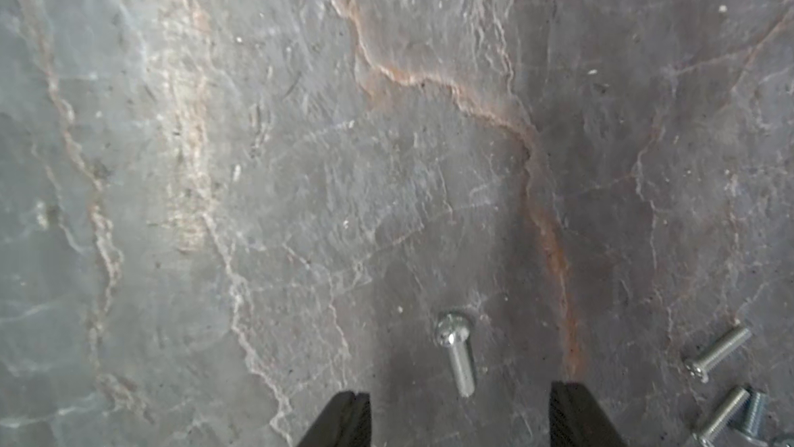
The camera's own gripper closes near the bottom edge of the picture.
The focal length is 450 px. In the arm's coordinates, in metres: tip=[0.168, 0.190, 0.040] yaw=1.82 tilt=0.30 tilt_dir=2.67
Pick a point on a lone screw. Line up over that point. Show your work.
Lone screw: at (458, 354)
Spot straight below the gripper: (439, 332)
Offset right in the image ≈ 0.006 m
Offset up in the image ≈ -0.009 m
Image right, in the arm's axes = (cos(yaw), sin(yaw)) = (cos(1.82), sin(1.82)) = (-0.247, 0.969)
Image up, in the arm's axes = (-sin(yaw), cos(yaw)) = (-0.969, -0.247)
Move = offset right × image right + offset up × image up = 0.006 × (-0.247, 0.969) + (-0.009) × (-0.969, -0.247) = (0.007, 0.008) m
New position = tip + move = (0.168, 0.190) + (0.007, 0.008) = (0.175, 0.198) m
Distance to move = √(0.007² + 0.008²) = 0.011 m
Lined up before the move (within 0.02 m)? 0.011 < 0.02, so yes
